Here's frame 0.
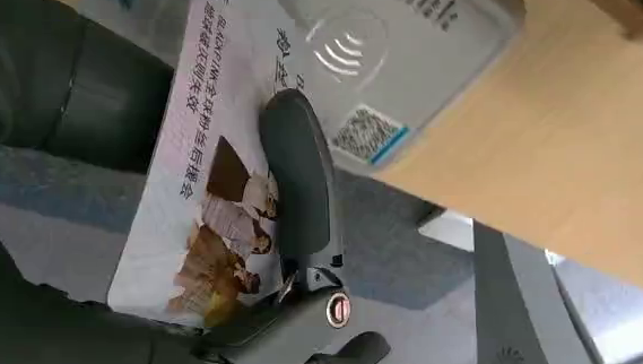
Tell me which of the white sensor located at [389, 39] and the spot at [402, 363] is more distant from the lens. the spot at [402, 363]
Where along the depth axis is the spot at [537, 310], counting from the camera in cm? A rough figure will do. 120 centimeters
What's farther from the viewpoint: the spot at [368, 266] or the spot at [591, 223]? the spot at [368, 266]
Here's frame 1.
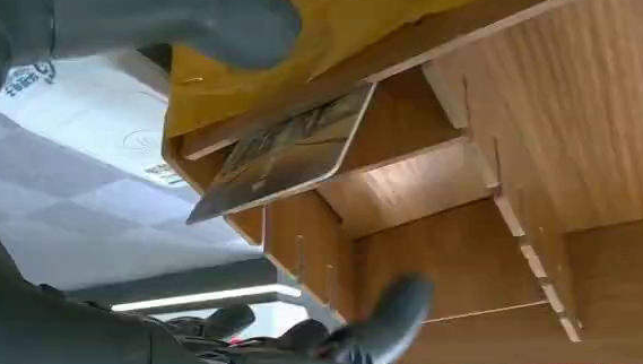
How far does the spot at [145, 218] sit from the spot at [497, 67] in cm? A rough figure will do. 277 centimeters
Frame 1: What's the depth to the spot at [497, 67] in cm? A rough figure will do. 17 centimeters
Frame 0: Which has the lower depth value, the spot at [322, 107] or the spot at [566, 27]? the spot at [322, 107]
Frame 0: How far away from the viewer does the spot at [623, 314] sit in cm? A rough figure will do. 232 centimeters
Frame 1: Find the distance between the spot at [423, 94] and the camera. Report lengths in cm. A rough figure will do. 15 centimeters
